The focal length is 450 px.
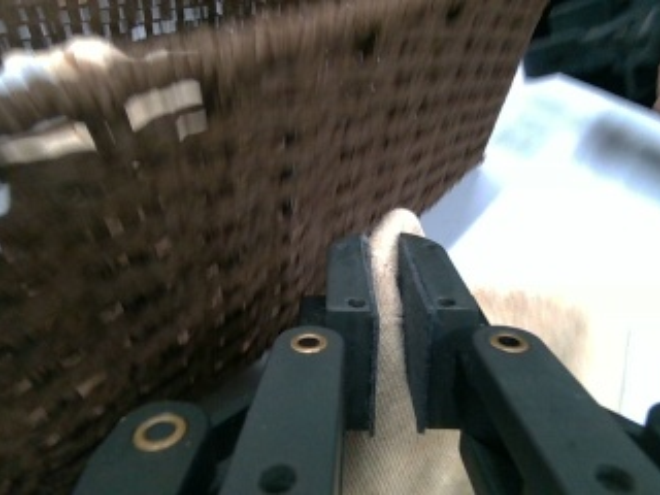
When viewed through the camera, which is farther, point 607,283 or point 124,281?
point 607,283

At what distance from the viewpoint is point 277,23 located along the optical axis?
96mm

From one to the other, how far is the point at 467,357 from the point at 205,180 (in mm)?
66

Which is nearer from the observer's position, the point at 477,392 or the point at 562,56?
the point at 477,392

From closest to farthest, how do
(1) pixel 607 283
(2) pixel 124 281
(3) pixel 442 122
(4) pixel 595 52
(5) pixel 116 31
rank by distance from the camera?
(2) pixel 124 281 < (3) pixel 442 122 < (1) pixel 607 283 < (4) pixel 595 52 < (5) pixel 116 31

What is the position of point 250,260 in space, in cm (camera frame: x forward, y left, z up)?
(13.5, 2.4, -0.4)

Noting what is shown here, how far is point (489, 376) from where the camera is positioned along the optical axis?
0.208ft

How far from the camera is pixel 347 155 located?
0.485 feet

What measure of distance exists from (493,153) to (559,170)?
1.89 inches

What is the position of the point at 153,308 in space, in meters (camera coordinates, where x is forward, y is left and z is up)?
(0.111, 0.043, -0.015)

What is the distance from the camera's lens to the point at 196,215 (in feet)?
0.343

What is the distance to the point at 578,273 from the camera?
24.4 centimetres

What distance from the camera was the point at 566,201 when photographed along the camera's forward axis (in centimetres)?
29.1

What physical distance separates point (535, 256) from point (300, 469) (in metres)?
0.234

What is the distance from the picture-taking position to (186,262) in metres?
0.111

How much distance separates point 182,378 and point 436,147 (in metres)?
0.151

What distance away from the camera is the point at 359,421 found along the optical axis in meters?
0.084

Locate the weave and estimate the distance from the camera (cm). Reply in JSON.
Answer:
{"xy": [207, 207], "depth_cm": 10.6}
